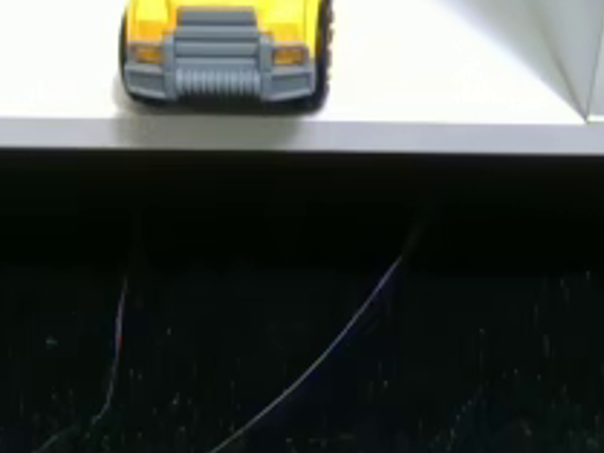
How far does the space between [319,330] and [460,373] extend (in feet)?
0.188

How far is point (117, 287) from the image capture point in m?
0.385

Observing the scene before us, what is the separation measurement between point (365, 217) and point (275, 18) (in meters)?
0.173

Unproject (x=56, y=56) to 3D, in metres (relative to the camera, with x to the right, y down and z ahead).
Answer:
(-0.086, -0.060, 0.333)

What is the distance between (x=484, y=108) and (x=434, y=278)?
109 millimetres

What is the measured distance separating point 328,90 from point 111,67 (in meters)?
0.078

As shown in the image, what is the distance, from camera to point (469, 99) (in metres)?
0.305

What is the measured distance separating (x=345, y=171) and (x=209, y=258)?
9.7 cm

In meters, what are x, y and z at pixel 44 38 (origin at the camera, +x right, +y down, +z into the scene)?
(-0.093, -0.068, 0.345)

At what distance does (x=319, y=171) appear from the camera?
0.465 metres

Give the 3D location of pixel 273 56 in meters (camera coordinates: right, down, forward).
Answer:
(-0.008, -0.049, 0.272)

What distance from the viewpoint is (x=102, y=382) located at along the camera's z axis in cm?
33.7

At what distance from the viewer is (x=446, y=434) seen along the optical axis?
314 mm

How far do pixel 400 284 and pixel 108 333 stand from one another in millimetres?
119

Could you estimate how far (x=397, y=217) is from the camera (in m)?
0.429

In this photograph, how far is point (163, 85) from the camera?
0.908 ft

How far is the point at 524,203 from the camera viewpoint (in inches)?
17.25

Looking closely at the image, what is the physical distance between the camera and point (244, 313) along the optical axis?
37.0 centimetres
